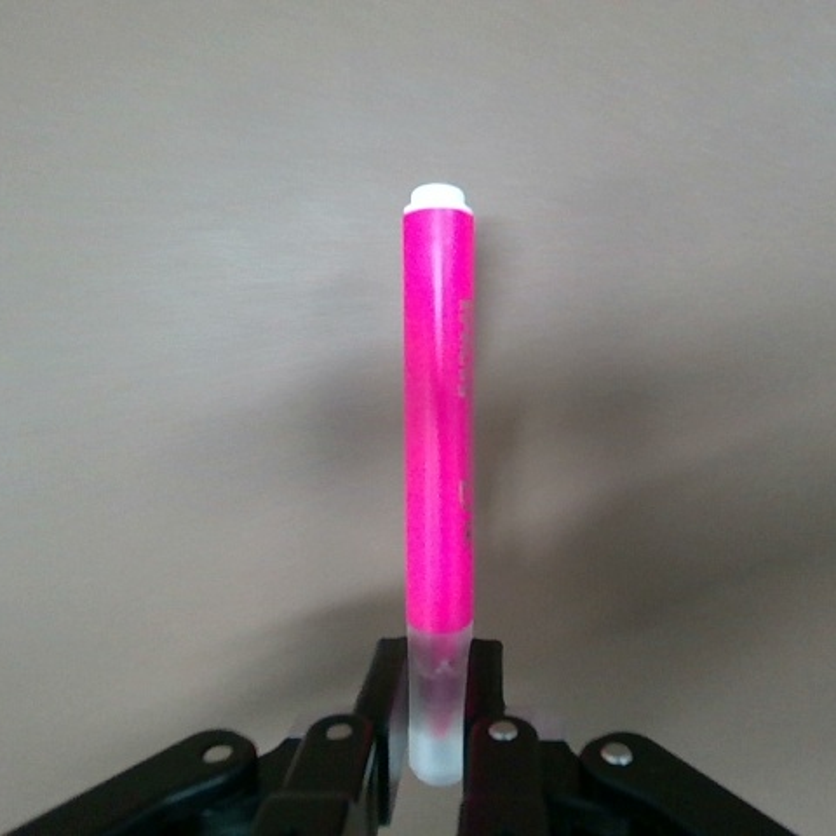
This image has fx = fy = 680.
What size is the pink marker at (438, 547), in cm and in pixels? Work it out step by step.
Physical span ≈ 12.6 cm
Opposite edges: (438, 185), (438, 784)
Span in the image = 784 - 185 = 599 px
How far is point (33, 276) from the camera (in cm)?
17.7
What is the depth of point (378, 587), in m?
0.196
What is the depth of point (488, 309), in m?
0.184
